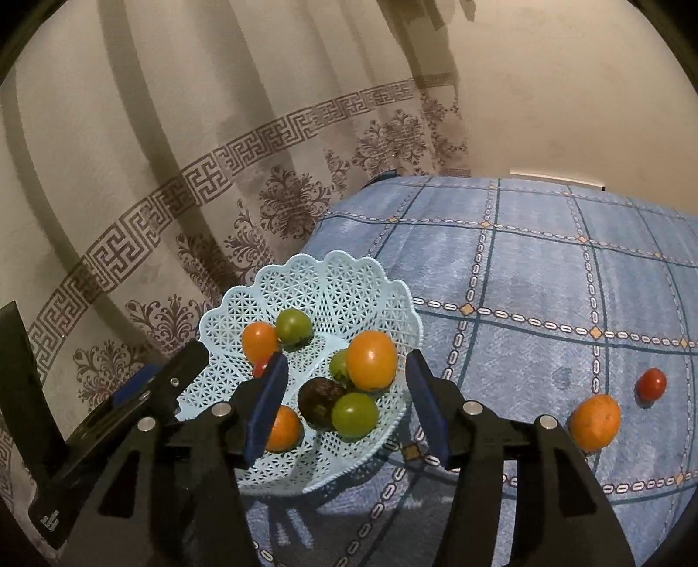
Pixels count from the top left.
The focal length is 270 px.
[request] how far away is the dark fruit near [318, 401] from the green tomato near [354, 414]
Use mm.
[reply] The distance is about 34mm.
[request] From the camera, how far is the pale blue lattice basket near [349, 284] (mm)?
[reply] The camera is 248mm from the pale blue lattice basket near [349, 284].
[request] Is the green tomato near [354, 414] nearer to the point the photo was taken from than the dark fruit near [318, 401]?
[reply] Yes
